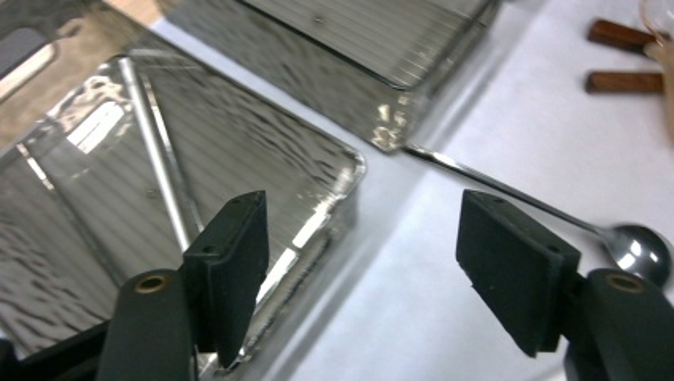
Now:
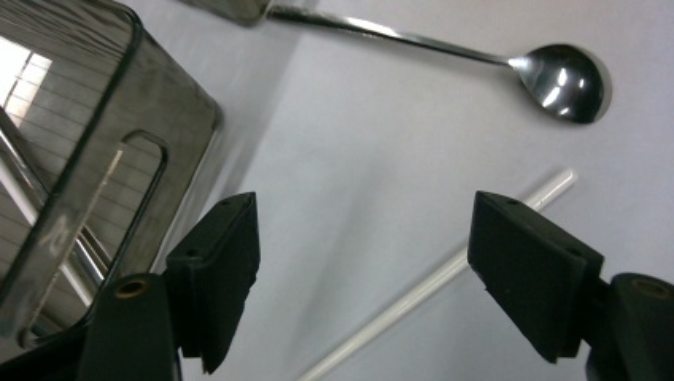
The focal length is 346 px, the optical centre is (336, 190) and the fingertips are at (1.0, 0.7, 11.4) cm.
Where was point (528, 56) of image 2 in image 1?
[612, 228]
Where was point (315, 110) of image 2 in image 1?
[431, 231]
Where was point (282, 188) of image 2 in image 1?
[395, 287]
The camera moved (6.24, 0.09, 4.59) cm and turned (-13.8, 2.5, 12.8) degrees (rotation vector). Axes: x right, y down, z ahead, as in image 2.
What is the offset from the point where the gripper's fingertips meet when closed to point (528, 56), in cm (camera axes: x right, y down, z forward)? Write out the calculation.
Match in image 1: (612, 228)
Lens distortion: small
Corrected for the turn = (612, 228) rotated by (13.8, -2.5, -12.8) degrees = (587, 85)
Disparity in x = 587 - 528 = 59 px
Pixels from centre = 587 - 336 = 251 px
Depth = (focal length * move right - pixels from centre * move ahead) / disparity = (346 * 6.24 - 251 * 4.59) / 59 = (2159.04 - 1152.09) / 59 = 1006.95 / 59 = 17.1 cm
Right of the camera = (x - centre x) * depth / focal length = (528 - 336) * 17.1 / 346 = 9.5 cm
Down from the camera = (y - centre y) * depth / focal length = (56 - 190) * 17.1 / 346 = -6.6 cm
Offset = (right, down, depth) - fingertips = (9.5, -6.6, 17.1) - (1.0, 0.7, 11.4) = (8.5, -7.3, 5.7) cm
Would the fingertips close on that exact spot? no
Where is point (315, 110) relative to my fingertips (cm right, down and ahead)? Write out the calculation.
Match in image 1: (431, 231)
Lens distortion: small
Corrected for the turn = (431, 231) rotated by (13.8, -2.5, -12.8) degrees = (413, 128)
Disparity in x = 413 - 315 = 98 px
Pixels from centre = 413 - 336 = 77 px
Depth = (focal length * move right - pixels from centre * move ahead) / disparity = (346 * 6.24 - 77 * 4.59) / 98 = (2159.04 - 353.43) / 98 = 1805.61 / 98 = 18.4 cm
Right of the camera = (x - centre x) * depth / focal length = (315 - 336) * 18.4 / 346 = -1.1 cm
Down from the camera = (y - centre y) * depth / focal length = (110 - 190) * 18.4 / 346 = -4.3 cm
Offset = (right, down, depth) - fingertips = (-1.1, -4.3, 18.4) - (1.0, 0.7, 11.4) = (-2.1, -5.0, 7.0) cm
Would the fingertips close on that exact spot? no
